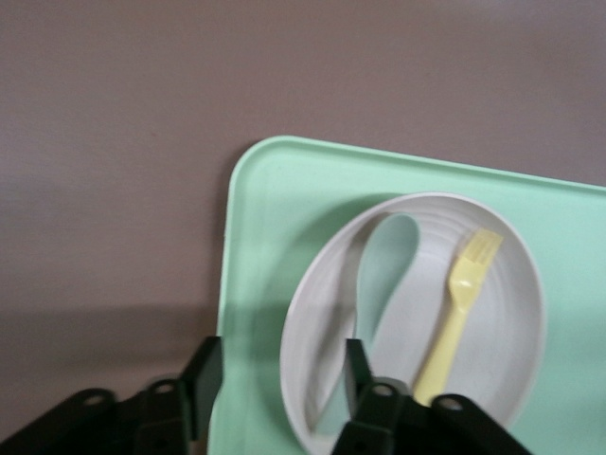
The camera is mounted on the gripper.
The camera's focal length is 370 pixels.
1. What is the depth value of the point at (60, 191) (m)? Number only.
0.194
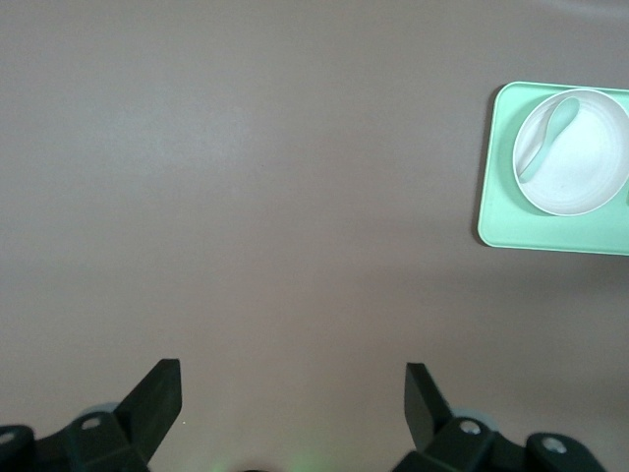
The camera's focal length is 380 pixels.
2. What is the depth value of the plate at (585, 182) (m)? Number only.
0.615
